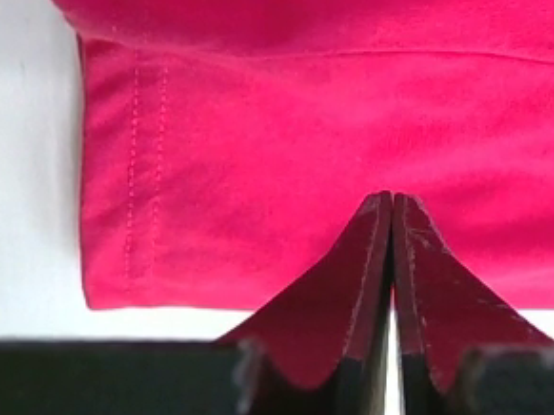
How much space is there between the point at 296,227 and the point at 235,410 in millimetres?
188

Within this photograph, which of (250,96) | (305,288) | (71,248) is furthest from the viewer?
(71,248)

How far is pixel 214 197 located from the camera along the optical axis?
22.0cm

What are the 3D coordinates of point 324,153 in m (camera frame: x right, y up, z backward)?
(0.013, 0.015, -0.212)

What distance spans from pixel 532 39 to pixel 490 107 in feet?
0.08

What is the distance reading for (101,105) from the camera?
0.20m

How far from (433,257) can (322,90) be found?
0.281 ft

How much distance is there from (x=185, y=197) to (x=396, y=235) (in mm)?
105

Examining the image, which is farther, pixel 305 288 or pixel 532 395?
pixel 305 288

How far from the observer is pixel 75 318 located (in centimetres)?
27.4

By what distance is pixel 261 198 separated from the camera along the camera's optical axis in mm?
220

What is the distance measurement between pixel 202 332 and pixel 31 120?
0.10m

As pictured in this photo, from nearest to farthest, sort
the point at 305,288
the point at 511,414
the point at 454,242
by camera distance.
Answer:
the point at 511,414, the point at 305,288, the point at 454,242

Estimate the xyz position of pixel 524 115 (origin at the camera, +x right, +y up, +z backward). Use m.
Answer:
(0.063, 0.023, -0.191)

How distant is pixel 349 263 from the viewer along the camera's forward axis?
0.366 feet

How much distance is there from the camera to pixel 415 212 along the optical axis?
0.14m

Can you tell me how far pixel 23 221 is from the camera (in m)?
0.24

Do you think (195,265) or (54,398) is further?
(195,265)

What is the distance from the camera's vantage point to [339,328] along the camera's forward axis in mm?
89

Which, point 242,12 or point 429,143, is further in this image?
point 429,143

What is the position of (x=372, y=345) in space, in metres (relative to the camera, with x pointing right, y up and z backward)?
(0.010, -0.014, -0.082)

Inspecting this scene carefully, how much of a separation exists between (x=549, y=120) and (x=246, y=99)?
78mm

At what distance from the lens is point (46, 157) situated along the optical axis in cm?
22.4
